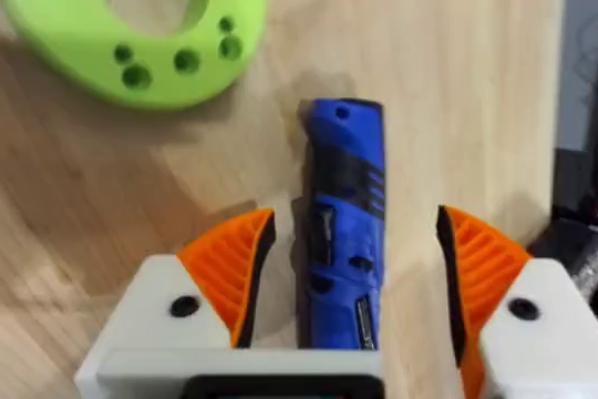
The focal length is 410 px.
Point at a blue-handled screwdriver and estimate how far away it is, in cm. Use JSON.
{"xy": [340, 233], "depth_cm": 21.7}
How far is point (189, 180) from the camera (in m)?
0.190
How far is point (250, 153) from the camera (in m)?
0.207
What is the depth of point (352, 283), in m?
0.226
